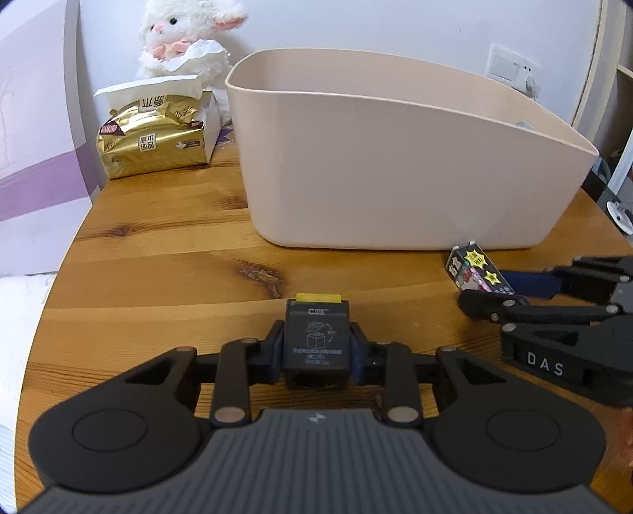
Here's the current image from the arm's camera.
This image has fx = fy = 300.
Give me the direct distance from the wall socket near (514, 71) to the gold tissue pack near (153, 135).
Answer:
about 70.9 centimeters
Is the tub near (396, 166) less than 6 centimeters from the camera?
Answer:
nope
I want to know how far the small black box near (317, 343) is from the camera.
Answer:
about 12.8 centimeters
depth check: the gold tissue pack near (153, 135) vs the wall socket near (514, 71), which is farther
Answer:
the wall socket
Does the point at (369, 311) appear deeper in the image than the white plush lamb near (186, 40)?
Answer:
nope
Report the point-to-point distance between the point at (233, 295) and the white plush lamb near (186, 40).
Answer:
about 34.6 centimeters
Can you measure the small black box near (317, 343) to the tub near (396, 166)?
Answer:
about 10.1 centimeters
